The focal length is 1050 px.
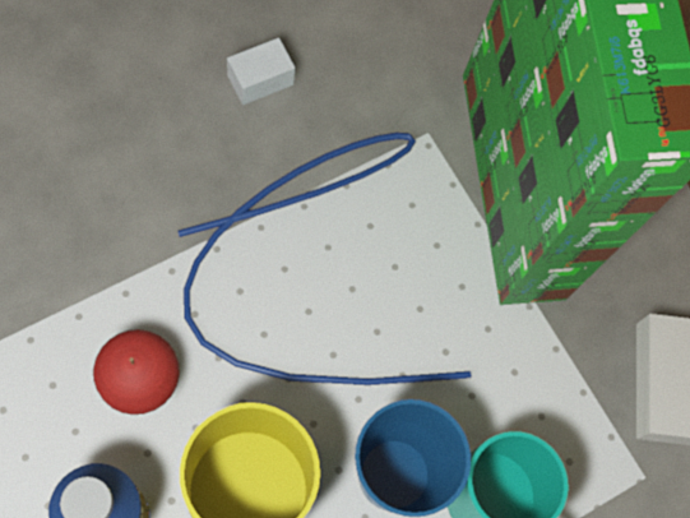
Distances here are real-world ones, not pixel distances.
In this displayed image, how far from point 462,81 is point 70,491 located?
1.567 ft

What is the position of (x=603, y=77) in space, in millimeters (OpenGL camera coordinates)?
(145, 102, -589)

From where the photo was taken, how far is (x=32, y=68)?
0.863 m

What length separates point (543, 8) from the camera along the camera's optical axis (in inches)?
26.73

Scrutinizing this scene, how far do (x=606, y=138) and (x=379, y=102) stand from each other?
1.061 feet

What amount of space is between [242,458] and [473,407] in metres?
0.181

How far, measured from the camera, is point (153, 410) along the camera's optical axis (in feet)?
2.469

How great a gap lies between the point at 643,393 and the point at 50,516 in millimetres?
446

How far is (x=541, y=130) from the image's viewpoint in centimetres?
70.1

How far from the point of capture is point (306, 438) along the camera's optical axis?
683 millimetres

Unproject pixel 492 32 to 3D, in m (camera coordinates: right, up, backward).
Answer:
(0.112, 0.172, -0.798)

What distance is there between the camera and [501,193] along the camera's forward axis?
80.5 cm

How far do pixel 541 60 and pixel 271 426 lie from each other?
0.312 meters

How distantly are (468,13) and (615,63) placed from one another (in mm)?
348

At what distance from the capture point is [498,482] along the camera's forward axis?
785 millimetres

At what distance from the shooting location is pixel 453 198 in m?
0.862

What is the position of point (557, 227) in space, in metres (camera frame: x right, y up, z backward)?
(0.138, 0.020, -0.682)

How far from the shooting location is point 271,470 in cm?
77.1
